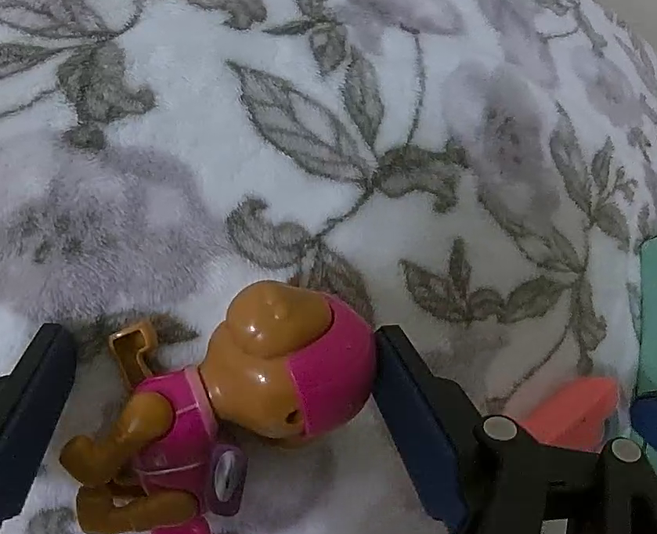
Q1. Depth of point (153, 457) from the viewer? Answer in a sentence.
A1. I'd estimate 9.8 cm.

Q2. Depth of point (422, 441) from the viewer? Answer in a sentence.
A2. I'd estimate 9.2 cm.

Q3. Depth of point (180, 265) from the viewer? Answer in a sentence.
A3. I'd estimate 12.8 cm.

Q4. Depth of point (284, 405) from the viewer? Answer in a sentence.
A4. I'd estimate 10.0 cm.

